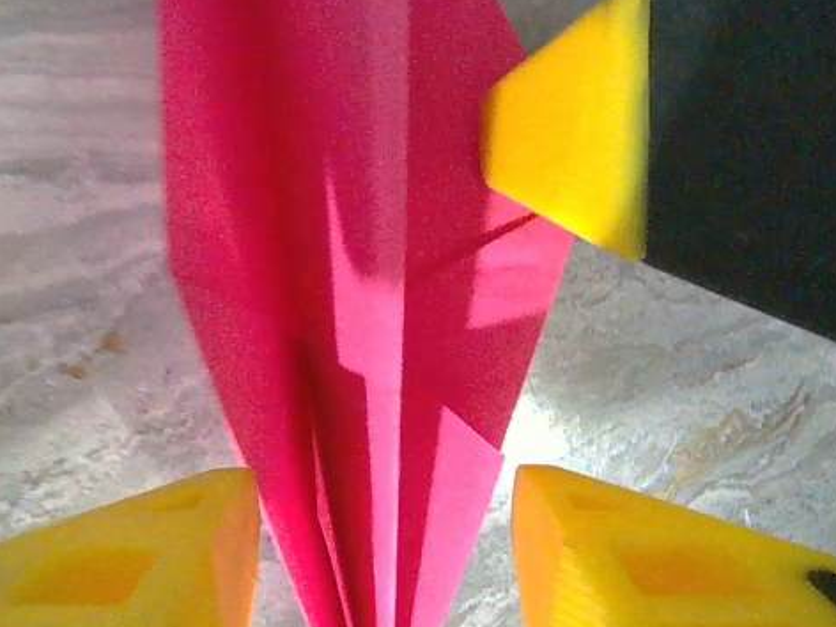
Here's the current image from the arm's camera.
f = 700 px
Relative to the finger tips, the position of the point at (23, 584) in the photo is lower.
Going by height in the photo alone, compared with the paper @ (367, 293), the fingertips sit lower.
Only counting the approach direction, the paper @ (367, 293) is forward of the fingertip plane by 5.1 centimetres.
